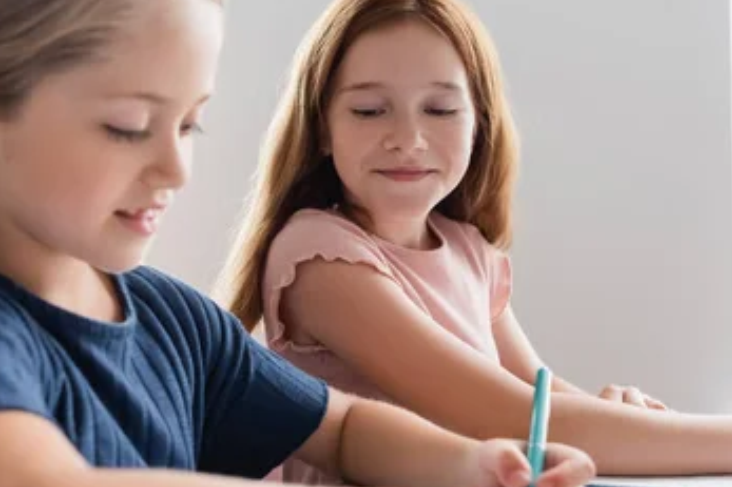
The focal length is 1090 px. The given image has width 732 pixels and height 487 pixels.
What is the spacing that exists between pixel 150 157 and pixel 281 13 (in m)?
1.26

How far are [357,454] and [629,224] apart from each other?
82 cm

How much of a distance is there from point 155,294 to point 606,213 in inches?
35.4

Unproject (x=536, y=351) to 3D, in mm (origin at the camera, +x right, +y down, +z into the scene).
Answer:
(241, 152, 1562)

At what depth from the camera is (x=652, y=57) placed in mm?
1519

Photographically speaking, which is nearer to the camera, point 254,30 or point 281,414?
point 281,414

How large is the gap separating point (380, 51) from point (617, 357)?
1.98 feet

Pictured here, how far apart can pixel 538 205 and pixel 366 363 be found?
64 cm

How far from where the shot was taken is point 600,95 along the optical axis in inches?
61.0

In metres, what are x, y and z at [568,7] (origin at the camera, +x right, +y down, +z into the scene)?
(0.29, -0.34, 1.58)

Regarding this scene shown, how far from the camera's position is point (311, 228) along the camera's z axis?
1.08 meters

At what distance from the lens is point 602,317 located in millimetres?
1533

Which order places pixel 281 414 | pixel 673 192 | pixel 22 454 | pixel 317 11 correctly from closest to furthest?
pixel 22 454 → pixel 281 414 → pixel 673 192 → pixel 317 11

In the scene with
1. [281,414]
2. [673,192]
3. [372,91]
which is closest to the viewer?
[281,414]

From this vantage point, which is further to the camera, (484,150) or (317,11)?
(317,11)

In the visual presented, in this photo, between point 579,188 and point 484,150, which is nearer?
point 484,150

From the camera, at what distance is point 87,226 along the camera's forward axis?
0.61 meters

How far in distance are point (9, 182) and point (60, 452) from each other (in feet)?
0.66

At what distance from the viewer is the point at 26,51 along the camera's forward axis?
0.59 metres

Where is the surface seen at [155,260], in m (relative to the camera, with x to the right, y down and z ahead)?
(-0.38, 0.03, 1.95)

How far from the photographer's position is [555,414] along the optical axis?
3.11ft

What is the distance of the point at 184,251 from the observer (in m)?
1.91

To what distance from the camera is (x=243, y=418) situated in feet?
2.68
